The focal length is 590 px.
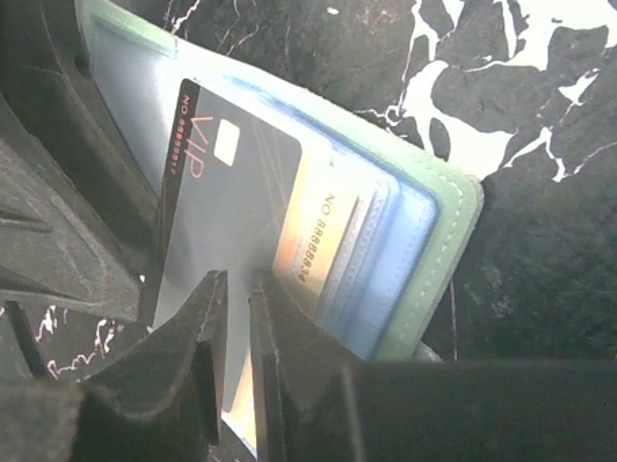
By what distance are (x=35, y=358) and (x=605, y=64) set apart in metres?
0.313

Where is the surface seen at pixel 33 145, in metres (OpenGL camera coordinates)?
(-0.077, 0.024, -0.157)

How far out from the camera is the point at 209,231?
17.1cm

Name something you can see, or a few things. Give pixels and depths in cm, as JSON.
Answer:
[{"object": "dark credit card marked VIP", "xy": [232, 187], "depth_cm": 16.1}]

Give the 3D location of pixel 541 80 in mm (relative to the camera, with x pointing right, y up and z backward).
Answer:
(44, 29, -115)

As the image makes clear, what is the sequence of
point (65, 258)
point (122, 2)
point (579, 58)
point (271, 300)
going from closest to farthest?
point (579, 58) → point (271, 300) → point (65, 258) → point (122, 2)

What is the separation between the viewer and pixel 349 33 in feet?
0.465

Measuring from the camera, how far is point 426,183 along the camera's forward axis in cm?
13.1

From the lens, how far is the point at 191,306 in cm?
11.1

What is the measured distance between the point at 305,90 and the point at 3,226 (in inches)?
3.79

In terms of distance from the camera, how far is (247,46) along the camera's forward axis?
0.165 metres

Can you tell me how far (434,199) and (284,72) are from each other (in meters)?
0.057

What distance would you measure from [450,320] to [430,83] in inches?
2.07

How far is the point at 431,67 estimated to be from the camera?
0.423 feet

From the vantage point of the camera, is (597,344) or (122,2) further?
(122,2)

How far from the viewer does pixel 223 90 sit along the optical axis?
158 mm

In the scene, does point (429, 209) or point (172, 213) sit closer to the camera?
point (429, 209)

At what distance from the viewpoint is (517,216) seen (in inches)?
4.81
